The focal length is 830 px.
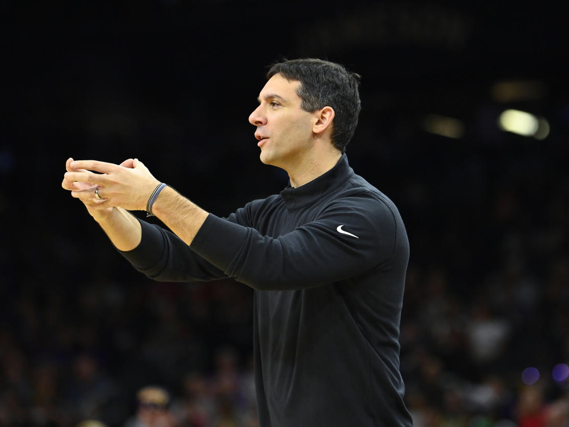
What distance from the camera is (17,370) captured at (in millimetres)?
10227

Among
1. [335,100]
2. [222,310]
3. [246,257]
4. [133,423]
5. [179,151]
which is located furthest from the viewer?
[179,151]

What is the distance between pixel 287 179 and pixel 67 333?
4.51 m

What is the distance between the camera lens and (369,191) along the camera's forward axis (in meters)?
2.86

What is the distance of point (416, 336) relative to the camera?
9742mm

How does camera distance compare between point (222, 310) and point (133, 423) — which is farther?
point (222, 310)

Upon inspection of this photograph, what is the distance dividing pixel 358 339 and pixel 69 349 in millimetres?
8767

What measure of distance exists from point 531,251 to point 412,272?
1.54 m

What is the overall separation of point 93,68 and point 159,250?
1033 cm

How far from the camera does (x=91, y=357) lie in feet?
34.7

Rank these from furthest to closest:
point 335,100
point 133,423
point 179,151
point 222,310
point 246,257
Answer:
point 179,151 → point 222,310 → point 133,423 → point 335,100 → point 246,257

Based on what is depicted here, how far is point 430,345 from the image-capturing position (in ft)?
31.7

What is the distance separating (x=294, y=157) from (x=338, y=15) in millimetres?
7893

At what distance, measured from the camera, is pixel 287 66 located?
3036 mm

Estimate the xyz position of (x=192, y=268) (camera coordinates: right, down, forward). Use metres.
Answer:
(-0.35, 0.21, 3.12)

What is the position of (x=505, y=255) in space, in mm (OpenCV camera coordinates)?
(2878, 546, 10862)

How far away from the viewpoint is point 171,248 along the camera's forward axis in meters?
3.08

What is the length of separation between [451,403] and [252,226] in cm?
581

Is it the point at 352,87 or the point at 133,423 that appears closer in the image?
the point at 352,87

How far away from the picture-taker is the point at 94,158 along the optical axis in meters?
12.9

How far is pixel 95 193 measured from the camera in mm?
2605

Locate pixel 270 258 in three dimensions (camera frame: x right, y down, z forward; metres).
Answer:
(-0.04, 0.13, 2.50)

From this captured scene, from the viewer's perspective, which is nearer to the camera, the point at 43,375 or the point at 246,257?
the point at 246,257
